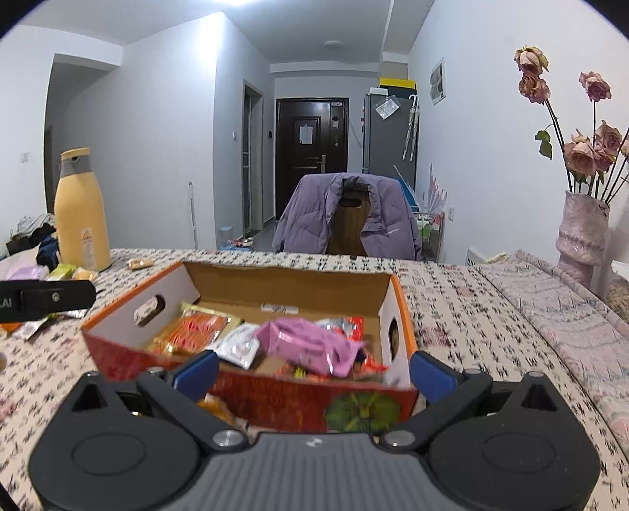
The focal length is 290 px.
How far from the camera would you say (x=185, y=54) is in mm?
2057

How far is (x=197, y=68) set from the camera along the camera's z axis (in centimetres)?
212.3

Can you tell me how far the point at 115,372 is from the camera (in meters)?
0.239

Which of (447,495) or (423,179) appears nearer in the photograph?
(447,495)

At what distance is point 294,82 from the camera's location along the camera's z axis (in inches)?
152.87

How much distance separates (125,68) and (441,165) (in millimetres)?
3468

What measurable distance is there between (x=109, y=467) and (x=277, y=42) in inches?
168.83

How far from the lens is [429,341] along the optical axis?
0.363 m

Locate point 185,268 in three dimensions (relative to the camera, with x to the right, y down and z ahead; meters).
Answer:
(-0.206, -0.025, 0.433)

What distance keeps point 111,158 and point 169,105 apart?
949 millimetres

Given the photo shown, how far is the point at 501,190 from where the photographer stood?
1054 mm

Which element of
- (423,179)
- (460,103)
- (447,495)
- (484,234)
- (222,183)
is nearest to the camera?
(447,495)

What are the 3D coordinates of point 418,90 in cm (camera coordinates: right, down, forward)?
(106.1, -199.3, 240.4)

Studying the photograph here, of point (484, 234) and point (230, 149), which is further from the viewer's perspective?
point (230, 149)

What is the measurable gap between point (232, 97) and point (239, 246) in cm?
168.8

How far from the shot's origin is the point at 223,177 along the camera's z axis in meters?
2.840

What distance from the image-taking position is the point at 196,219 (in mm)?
2733

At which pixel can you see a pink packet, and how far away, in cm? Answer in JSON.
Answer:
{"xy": [307, 344], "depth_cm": 23.0}
